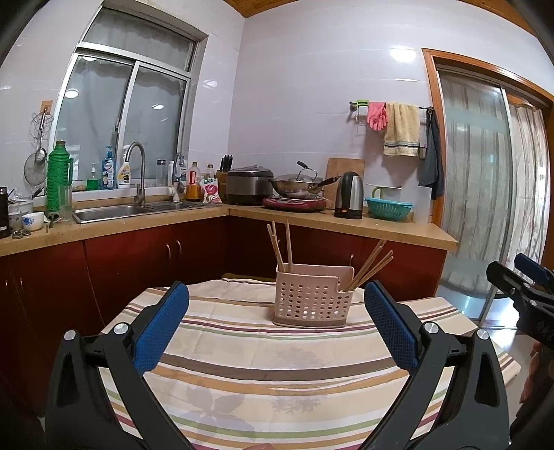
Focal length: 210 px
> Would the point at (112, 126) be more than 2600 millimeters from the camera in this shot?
No
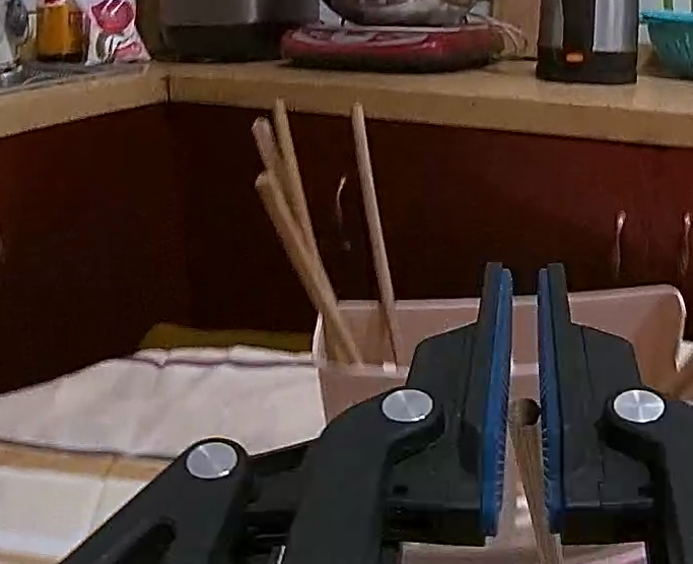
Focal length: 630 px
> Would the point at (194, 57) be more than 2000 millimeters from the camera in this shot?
No
